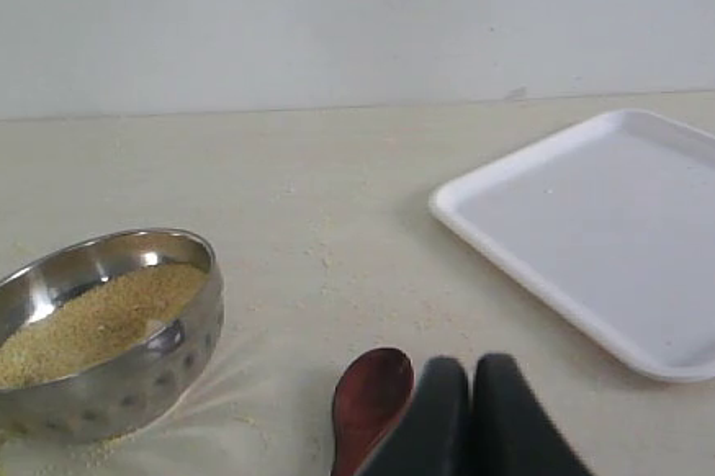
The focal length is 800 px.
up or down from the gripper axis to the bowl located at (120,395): Down
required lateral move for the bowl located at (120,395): Left
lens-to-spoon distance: 40 cm
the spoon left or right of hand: Left
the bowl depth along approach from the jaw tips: 23 cm
